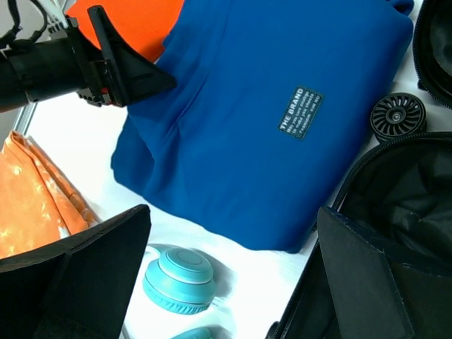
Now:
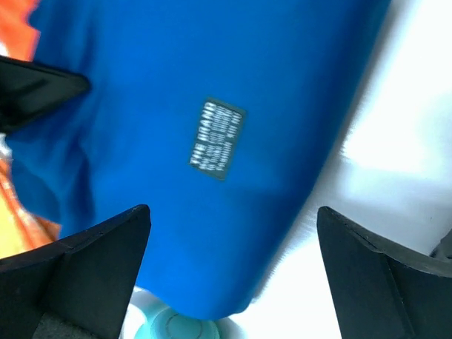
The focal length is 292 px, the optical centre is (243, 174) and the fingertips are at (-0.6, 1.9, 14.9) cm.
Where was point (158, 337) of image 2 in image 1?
[170, 258]
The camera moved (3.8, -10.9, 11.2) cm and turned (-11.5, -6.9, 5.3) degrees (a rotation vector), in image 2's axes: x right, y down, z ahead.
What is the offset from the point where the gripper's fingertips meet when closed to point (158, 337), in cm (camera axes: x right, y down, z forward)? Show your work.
In image 1: (170, 258)
Lens distortion: small
Corrected for the turn = (170, 258) rotated by (11.5, 6.9, -5.3) degrees = (213, 201)
Disparity in y = 201 - 337 = -136 px
Pixels from centre = 201 - 174 = 27 px
Depth = (focal length * move down - pixels from centre * move ahead) / disparity = (292 * (-10.9) - 27 * 11.2) / (-136) = (-3182.8 - 302.4) / (-136) = -3485.2 / (-136) = 25.6 cm
Right of the camera ≈ -7.6 cm
Down from the camera ≈ 14.4 cm
From the fingertips = (right, down, depth) - fingertips = (-7.6, 14.4, 25.6) - (-0.6, 1.9, 14.9) = (-7.0, 12.5, 10.7) cm
Between the fingers? no
